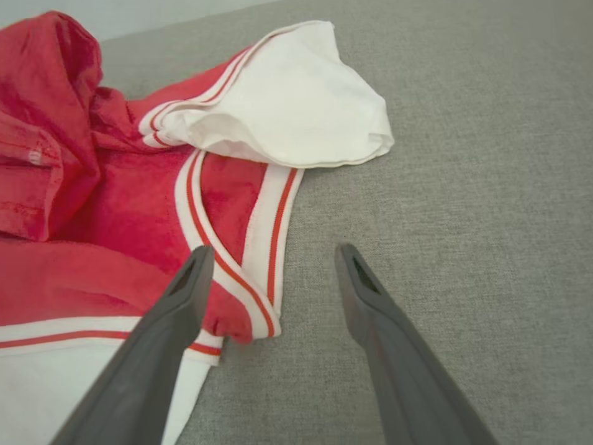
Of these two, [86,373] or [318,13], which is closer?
[86,373]

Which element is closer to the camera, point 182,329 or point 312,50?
point 182,329

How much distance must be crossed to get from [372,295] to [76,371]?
0.157 m

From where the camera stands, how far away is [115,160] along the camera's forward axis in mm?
193

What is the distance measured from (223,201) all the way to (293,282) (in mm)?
64

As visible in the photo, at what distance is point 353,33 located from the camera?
26.6 centimetres

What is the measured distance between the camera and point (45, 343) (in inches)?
5.90

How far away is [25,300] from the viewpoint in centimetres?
15.3

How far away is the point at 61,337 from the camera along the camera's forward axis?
0.150 meters

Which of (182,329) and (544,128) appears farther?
(544,128)

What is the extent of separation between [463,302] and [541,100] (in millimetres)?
146

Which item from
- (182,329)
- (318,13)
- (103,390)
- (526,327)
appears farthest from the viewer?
(318,13)

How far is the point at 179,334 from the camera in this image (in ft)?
0.255

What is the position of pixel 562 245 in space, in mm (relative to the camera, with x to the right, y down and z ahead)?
(127, 11, 146)

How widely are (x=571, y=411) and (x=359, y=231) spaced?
116 mm

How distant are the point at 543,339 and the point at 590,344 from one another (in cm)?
1.9

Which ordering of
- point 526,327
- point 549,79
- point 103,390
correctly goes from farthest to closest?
point 549,79 > point 526,327 > point 103,390

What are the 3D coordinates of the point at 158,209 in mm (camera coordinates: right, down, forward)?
(-81, -7, 177)

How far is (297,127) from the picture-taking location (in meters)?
0.190

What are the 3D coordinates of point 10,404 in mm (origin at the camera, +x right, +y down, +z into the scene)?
(-148, 93, 139)

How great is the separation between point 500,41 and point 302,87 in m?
0.157

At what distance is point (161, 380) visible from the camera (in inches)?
2.59

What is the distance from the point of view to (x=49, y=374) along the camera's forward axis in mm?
145
